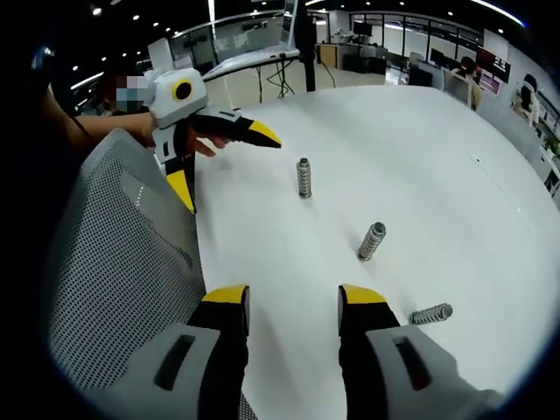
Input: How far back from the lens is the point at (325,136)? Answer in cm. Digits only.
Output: 33.3
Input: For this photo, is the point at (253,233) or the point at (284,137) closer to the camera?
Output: point at (253,233)
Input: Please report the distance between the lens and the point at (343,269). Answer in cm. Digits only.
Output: 17.6
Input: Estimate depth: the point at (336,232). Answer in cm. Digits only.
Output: 20.5
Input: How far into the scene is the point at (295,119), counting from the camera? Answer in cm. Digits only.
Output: 39.7
